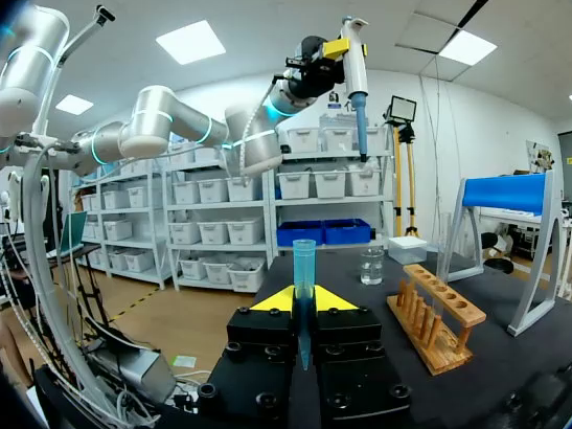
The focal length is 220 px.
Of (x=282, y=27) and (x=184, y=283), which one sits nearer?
(x=282, y=27)

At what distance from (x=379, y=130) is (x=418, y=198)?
3.538 feet

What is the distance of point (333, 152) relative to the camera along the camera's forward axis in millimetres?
1913

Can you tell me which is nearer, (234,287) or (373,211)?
(234,287)

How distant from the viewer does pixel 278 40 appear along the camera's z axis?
1.792 m

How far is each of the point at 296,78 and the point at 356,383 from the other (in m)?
0.428

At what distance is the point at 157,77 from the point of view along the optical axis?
7.049 ft

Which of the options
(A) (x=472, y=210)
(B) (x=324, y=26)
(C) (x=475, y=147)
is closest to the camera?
(A) (x=472, y=210)

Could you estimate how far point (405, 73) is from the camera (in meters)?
2.219

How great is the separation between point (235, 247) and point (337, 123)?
1766 millimetres

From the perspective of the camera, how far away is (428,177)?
230.1 centimetres

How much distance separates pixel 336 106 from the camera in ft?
7.768

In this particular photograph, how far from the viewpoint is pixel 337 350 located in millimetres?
82

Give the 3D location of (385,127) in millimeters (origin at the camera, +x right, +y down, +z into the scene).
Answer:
(930, -830, 1825)

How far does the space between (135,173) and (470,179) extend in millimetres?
2973

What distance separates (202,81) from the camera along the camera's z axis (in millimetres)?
2478

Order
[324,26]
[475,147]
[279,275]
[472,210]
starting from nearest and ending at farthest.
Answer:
[472,210]
[279,275]
[324,26]
[475,147]

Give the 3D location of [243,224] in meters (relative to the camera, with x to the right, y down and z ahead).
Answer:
(-0.405, 0.093, 2.056)

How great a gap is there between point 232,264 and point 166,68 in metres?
2.482

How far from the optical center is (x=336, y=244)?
1.910 metres

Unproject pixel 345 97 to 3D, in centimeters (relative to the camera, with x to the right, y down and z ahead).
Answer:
(70.2, -142.0, 234.9)

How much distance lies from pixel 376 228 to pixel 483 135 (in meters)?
2.307

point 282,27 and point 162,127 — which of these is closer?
point 162,127
